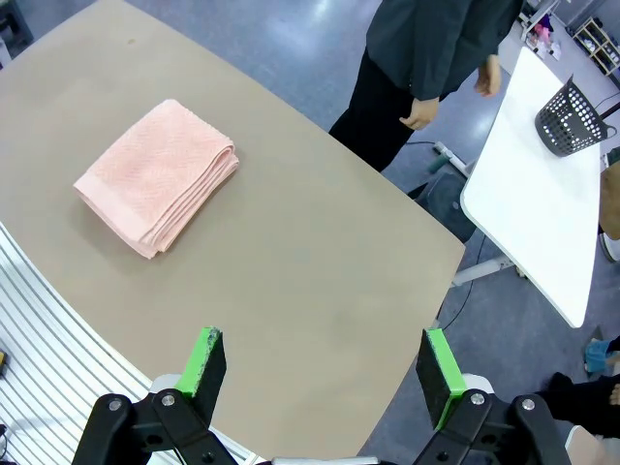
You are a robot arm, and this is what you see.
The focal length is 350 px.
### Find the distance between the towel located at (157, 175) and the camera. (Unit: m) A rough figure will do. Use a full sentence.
The distance between the lens and the towel located at (157, 175) is 0.55 metres.

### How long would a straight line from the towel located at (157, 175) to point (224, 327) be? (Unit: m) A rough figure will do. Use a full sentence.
Measured in 3D, the distance from the towel located at (157, 175) to point (224, 327) is 0.28 metres.

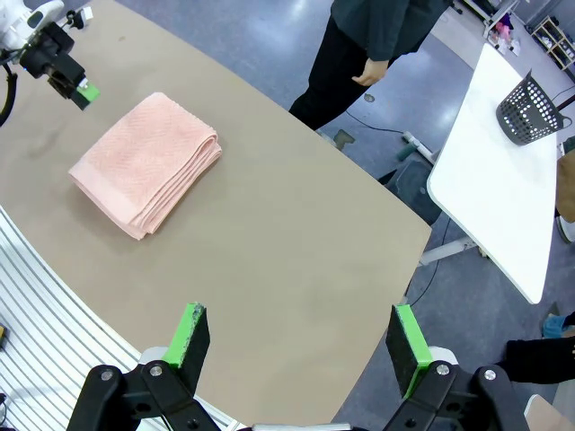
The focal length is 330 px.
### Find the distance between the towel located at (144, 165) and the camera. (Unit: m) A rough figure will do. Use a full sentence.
The distance between the lens and the towel located at (144, 165) is 0.55 metres.

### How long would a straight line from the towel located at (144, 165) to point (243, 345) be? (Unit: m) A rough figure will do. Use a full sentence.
Measured in 3D, the distance from the towel located at (144, 165) to point (243, 345) is 0.37 metres.

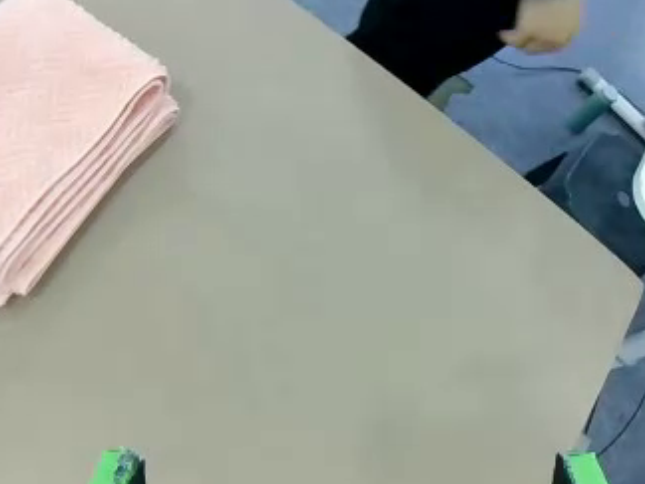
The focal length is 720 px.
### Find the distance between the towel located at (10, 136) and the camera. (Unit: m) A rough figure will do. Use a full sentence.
The distance between the lens and the towel located at (10, 136) is 0.56 metres.

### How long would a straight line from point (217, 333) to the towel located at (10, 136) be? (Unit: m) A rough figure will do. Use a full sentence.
Measured in 3D, the distance from point (217, 333) to the towel located at (10, 136) is 0.24 metres.

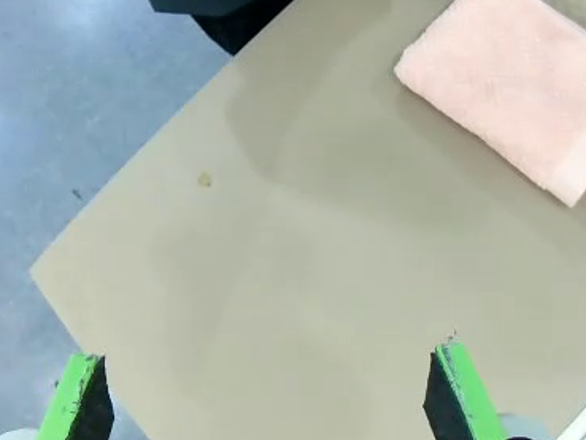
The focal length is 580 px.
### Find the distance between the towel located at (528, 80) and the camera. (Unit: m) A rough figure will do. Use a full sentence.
The distance between the lens and the towel located at (528, 80) is 0.59 metres.

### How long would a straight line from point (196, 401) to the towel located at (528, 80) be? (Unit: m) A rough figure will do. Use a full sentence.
Measured in 3D, the distance from point (196, 401) to the towel located at (528, 80) is 0.52 metres.

